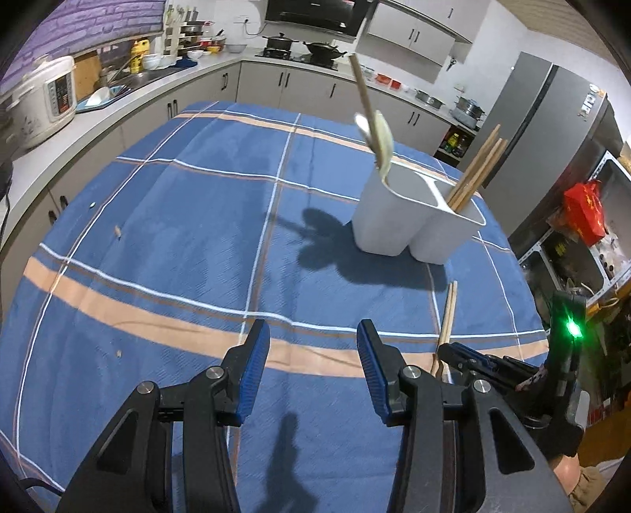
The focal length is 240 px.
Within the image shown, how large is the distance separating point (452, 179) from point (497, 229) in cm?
17.7

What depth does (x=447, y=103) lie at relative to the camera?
1998mm

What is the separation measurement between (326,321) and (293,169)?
9.55 inches

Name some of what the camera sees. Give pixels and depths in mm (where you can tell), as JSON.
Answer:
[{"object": "refrigerator", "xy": [548, 130]}, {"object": "tabletop", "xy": [165, 220], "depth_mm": 235}]

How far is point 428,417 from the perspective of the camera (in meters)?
0.054

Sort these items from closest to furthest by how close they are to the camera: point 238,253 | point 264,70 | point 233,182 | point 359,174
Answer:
point 238,253, point 233,182, point 359,174, point 264,70

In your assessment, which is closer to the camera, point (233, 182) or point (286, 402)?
point (286, 402)

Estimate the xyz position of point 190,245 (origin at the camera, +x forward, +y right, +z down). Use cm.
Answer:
(22.7, -12.8, -1.9)

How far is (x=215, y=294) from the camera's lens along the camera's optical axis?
0.205m

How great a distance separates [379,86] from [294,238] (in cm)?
208.9

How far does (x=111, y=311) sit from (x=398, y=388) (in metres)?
0.232

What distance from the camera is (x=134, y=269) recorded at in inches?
7.55

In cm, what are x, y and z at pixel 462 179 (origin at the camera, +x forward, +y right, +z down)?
(27.2, 20.1, -11.4)

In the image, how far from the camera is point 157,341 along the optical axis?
0.164 metres

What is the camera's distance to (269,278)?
231 millimetres

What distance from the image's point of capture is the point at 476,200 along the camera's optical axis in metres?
0.518

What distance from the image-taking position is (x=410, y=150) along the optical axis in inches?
22.32

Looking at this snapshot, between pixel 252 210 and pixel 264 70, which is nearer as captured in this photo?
pixel 252 210
